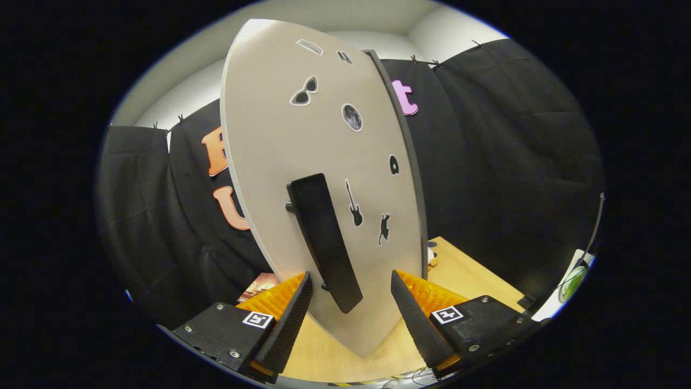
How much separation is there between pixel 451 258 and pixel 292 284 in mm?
840

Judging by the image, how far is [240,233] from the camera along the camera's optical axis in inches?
30.35

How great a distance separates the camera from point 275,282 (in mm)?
636

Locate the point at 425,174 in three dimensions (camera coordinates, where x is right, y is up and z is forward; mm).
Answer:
(421, 172, 921)

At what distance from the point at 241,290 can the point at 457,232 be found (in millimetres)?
1473

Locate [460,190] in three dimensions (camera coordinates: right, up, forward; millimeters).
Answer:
(677, 74, 938)

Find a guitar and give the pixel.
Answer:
[353,206]

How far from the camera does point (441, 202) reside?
3.154 ft

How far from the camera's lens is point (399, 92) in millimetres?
808

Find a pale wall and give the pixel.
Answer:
(177, 92)

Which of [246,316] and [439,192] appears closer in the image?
[246,316]

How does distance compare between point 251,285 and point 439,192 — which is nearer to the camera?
point 251,285

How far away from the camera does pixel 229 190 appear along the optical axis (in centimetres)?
71.4

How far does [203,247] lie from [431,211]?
1392 millimetres

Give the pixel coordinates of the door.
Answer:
[302, 162]

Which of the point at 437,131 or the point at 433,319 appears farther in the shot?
the point at 437,131

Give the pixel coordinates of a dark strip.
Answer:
(408, 145)

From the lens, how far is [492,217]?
0.857m

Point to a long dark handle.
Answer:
(324,242)

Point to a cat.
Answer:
(384, 228)

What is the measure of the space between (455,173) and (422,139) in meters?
0.313

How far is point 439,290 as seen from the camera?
0.325ft

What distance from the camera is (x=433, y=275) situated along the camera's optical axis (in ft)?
2.123
